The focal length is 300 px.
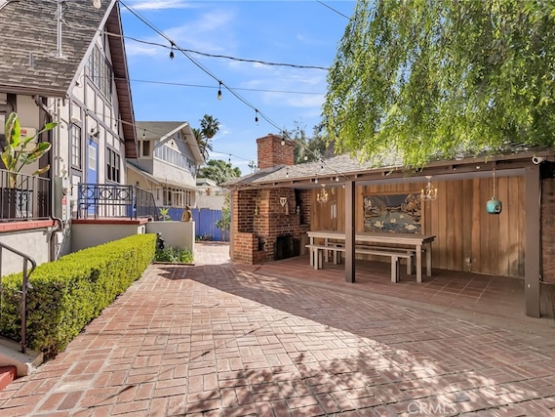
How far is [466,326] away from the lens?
13.9 feet

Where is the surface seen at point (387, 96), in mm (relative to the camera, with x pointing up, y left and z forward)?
(1420, -1403, 3736)

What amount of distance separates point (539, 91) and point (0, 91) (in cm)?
889

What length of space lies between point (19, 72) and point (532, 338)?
10251 mm

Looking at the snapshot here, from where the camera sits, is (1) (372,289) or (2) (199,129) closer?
(1) (372,289)

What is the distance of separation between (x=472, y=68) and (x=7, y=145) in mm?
8050

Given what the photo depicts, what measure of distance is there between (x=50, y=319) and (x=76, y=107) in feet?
24.6

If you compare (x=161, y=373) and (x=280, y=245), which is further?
(x=280, y=245)

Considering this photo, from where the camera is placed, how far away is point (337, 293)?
605cm

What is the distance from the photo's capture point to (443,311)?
4843 millimetres

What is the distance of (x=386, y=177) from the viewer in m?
6.40

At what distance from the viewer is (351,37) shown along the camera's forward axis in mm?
3852

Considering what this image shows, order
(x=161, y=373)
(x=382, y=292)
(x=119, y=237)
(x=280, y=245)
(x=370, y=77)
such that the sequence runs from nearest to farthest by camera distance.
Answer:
(x=161, y=373), (x=370, y=77), (x=382, y=292), (x=119, y=237), (x=280, y=245)

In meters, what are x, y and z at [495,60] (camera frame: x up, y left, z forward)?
(1.52, -2.23, 2.97)

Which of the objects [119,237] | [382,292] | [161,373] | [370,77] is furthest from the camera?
[119,237]

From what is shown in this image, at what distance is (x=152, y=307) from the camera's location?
16.8ft

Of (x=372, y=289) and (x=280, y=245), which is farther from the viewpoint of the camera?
(x=280, y=245)

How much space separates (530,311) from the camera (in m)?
4.44

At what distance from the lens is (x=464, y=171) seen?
17.5ft

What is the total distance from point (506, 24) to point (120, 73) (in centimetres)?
1328

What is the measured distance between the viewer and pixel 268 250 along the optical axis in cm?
969

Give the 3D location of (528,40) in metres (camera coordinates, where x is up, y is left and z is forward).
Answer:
(1.64, -2.46, 2.83)

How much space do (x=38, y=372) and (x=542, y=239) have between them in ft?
29.9
